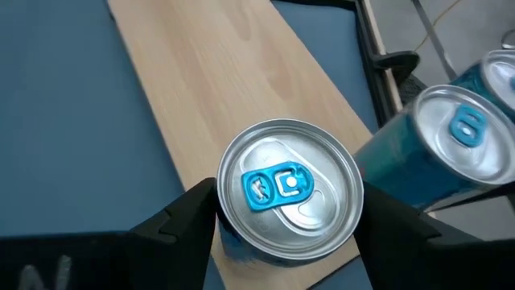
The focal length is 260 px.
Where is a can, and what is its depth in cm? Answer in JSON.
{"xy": [286, 232], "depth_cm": 9.2}
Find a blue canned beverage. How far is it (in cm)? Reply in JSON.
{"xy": [487, 79], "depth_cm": 14.0}
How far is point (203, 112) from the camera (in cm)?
25.8
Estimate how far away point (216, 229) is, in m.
0.21
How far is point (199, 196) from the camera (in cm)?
8.5
